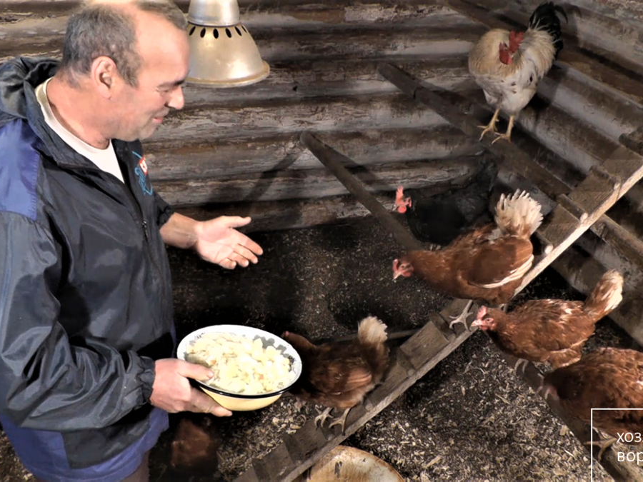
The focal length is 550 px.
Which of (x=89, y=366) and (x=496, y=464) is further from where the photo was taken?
(x=496, y=464)

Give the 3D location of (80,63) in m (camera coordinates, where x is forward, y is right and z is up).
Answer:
(1.56, -0.70, 0.52)

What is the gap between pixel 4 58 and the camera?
11.9ft

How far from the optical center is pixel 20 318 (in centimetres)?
142

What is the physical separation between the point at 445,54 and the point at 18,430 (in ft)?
14.7

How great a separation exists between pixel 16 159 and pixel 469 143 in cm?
473

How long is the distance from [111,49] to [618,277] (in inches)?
98.7

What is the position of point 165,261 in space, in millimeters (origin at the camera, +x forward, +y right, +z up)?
(2088, -603, -80)

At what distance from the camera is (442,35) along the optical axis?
16.1 ft

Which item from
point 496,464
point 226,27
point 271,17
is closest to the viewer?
point 226,27

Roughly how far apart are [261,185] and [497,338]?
2.73 m

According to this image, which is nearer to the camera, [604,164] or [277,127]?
[604,164]

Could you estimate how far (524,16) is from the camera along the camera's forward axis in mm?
4830

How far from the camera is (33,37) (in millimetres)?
3662

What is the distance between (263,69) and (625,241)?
7.72 ft

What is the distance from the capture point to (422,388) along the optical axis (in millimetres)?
3782

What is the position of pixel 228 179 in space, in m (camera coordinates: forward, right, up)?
(4.84, -0.83, 0.55)

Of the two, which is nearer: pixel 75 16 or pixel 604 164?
pixel 75 16

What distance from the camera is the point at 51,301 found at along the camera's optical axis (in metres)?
1.49

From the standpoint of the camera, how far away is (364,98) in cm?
491

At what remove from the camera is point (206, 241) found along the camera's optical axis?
248cm

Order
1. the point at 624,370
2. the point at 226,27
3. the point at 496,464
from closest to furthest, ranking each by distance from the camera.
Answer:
the point at 226,27
the point at 624,370
the point at 496,464

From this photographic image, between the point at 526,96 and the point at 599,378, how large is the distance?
2623 mm
